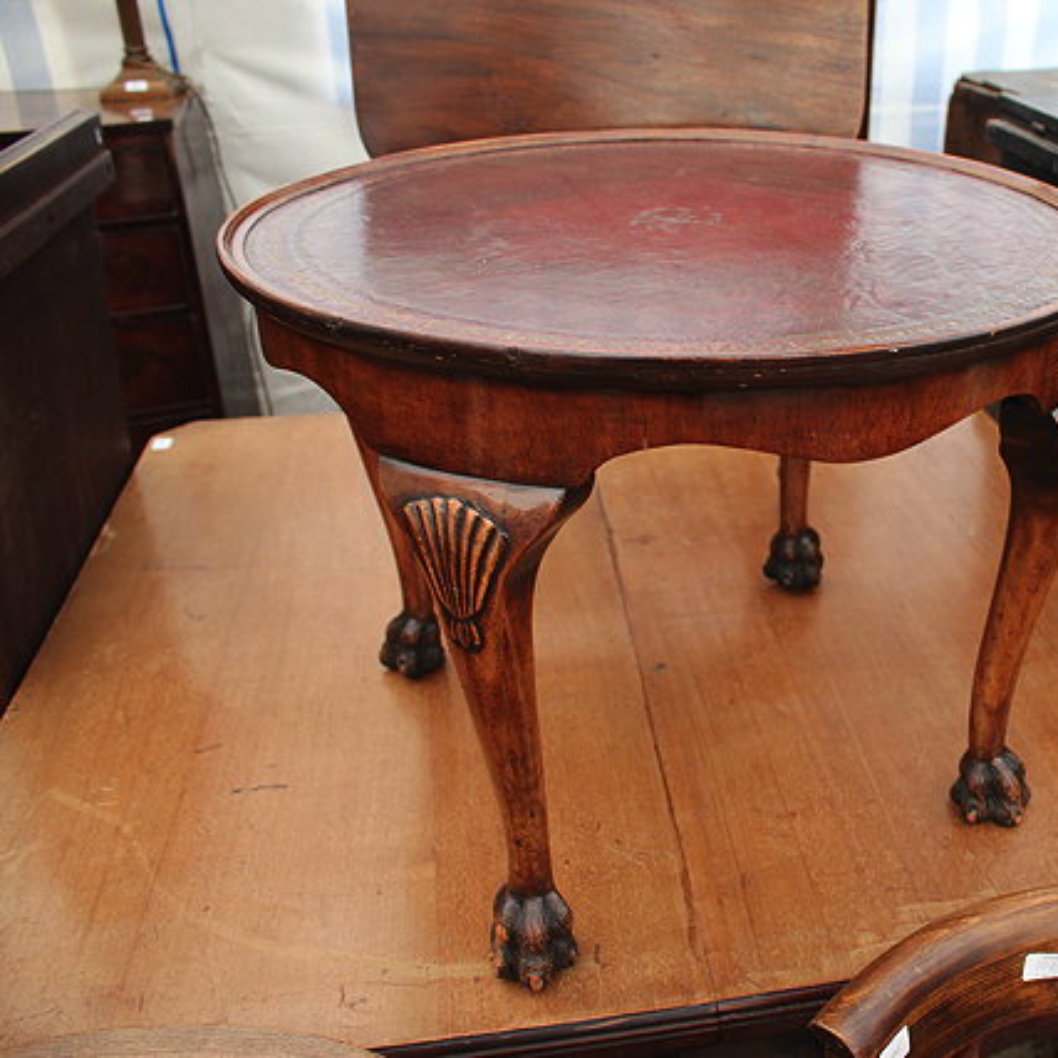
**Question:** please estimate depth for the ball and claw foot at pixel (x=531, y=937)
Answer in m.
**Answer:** 1.29

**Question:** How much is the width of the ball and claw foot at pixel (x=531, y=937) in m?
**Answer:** 0.05

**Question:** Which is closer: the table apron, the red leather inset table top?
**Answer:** table apron

